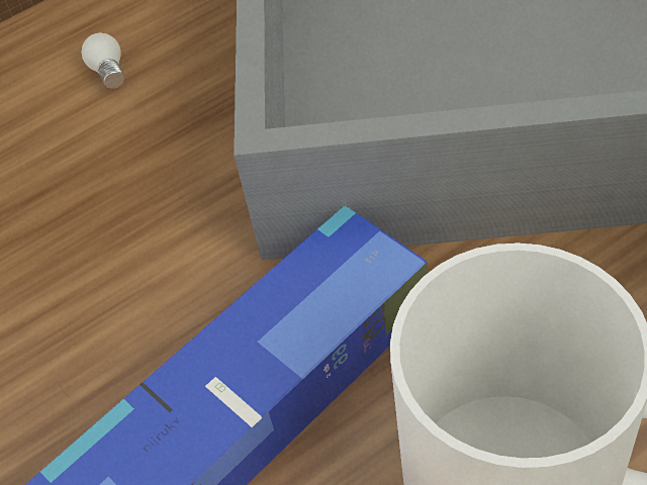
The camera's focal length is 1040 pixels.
From where this photo was taken, how far away is the spot at pixel column 486, row 430? Give it in meters. Round it. 0.42 metres
Please report the distance between the lens and the bulb at column 104, row 59. Give it in meters. Round it. 0.57 metres
Please identify which of the spot at pixel column 450, row 231 and the spot at pixel column 483, row 453 is nearest the camera. the spot at pixel column 483, row 453
What's the range from the camera to the spot at pixel column 629, row 31? Give it in meters. Round it. 0.56 metres
